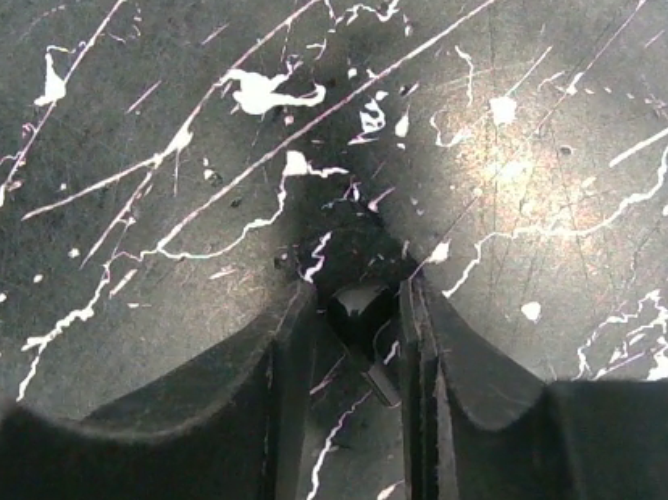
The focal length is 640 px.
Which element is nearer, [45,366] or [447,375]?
[447,375]

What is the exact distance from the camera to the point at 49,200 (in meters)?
0.154

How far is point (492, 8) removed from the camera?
136 millimetres

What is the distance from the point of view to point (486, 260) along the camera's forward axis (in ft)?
0.492

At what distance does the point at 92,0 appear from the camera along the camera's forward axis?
14.3 centimetres

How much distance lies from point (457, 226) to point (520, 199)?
0.016 metres

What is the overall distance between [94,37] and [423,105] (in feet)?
0.247

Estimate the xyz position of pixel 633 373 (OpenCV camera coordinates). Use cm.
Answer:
(7.5, 3.1, 15.4)

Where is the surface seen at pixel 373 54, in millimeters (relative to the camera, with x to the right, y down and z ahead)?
(9, -44, 141)

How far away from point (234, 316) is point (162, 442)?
11.4cm

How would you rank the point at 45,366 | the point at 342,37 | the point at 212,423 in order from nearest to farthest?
the point at 212,423 → the point at 342,37 → the point at 45,366

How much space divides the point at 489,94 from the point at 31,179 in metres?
0.108

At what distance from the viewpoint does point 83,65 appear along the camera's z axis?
14.6cm

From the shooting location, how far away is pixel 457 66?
0.140 metres

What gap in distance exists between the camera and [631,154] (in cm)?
14.1

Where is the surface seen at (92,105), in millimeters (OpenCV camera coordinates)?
(-55, -33, 148)

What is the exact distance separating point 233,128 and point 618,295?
10.0 centimetres

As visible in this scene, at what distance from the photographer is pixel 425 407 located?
93 millimetres

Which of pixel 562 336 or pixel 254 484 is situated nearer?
pixel 254 484

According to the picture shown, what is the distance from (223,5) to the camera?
141 mm

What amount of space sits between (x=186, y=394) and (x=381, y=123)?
8.3cm

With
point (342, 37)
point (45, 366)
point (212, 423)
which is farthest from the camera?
point (45, 366)

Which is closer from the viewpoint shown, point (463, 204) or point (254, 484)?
point (254, 484)
